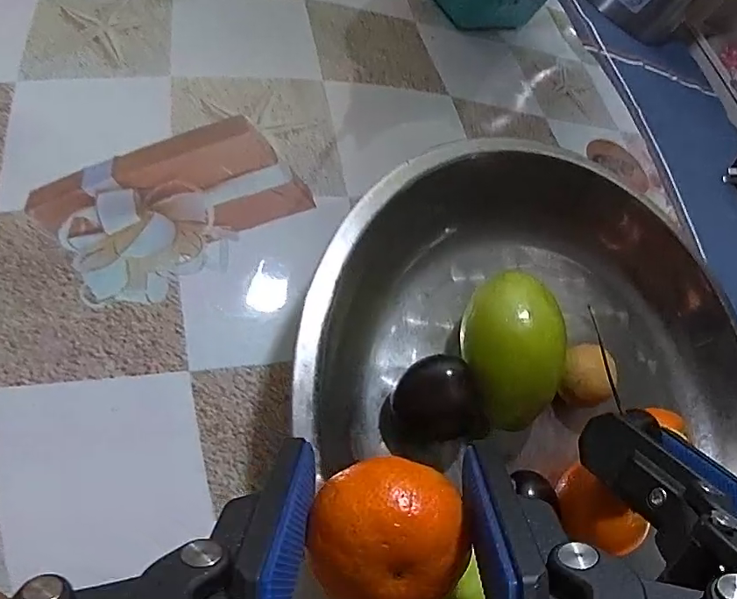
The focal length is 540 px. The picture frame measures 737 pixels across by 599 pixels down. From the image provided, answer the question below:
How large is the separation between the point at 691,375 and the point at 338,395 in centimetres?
19.3

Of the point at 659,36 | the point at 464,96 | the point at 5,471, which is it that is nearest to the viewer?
the point at 5,471

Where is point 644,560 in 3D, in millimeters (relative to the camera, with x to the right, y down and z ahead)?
(120, 114, 193)

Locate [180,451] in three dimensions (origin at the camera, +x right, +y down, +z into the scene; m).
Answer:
(-0.057, 0.045, 0.150)

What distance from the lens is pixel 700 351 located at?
23.9 centimetres

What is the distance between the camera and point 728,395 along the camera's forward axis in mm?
227

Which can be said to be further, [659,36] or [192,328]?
[659,36]

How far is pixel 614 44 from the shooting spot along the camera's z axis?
37.5 centimetres

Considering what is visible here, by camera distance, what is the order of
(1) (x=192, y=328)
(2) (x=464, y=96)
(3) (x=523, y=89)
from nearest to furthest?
(1) (x=192, y=328), (2) (x=464, y=96), (3) (x=523, y=89)

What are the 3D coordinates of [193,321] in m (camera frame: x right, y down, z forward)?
(-0.057, 0.007, 0.168)

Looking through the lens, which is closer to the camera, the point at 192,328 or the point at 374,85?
the point at 192,328

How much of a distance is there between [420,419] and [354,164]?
0.349ft

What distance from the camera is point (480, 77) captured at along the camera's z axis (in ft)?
0.898

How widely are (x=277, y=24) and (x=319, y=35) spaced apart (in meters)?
0.021

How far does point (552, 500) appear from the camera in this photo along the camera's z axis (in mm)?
170

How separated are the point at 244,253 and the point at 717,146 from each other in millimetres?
413

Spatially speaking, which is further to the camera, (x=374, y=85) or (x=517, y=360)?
(x=374, y=85)

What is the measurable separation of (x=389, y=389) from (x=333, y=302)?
4.6cm

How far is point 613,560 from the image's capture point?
0.074 meters

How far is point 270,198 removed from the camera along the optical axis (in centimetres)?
19.5

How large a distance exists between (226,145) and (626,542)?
0.208 metres

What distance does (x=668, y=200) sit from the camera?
0.302m

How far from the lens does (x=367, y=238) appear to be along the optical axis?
0.168 metres
